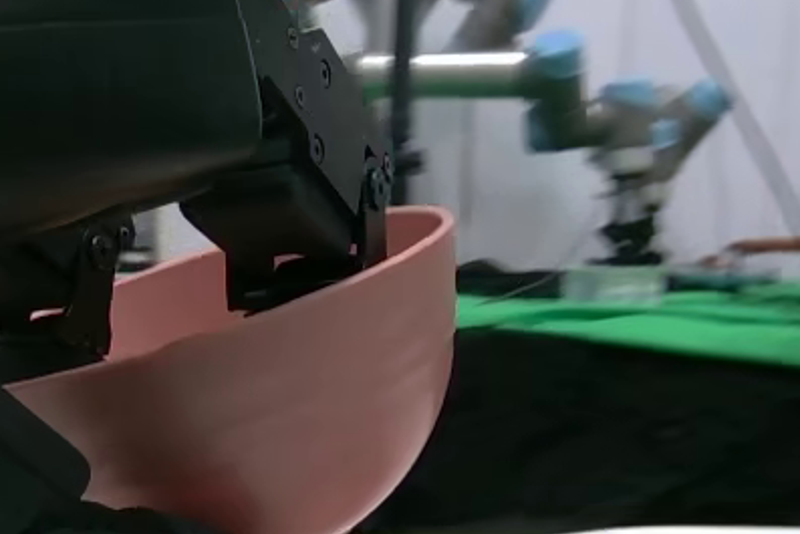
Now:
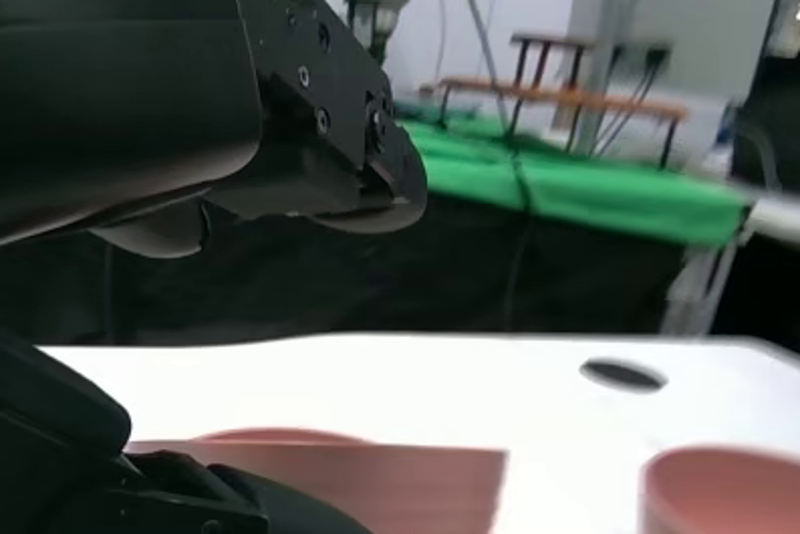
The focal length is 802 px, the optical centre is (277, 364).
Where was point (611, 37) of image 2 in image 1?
out of view
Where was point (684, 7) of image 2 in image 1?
out of view
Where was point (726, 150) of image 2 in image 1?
out of view
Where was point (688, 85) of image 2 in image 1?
out of view
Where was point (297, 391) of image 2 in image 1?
out of view
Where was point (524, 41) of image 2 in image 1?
out of view
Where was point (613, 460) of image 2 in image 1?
out of view
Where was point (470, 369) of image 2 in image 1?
out of view
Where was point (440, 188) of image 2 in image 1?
[747, 357]
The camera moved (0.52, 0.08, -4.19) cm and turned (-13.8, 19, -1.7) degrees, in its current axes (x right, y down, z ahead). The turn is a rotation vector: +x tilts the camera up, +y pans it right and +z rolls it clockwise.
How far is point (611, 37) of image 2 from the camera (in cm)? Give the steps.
Match in image 1: out of view, so can't triangulate
Depth by eye ≈ 155.7 cm
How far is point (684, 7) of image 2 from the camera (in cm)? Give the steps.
Match in image 1: out of view, so can't triangulate
Depth by eye ≈ 144.3 cm
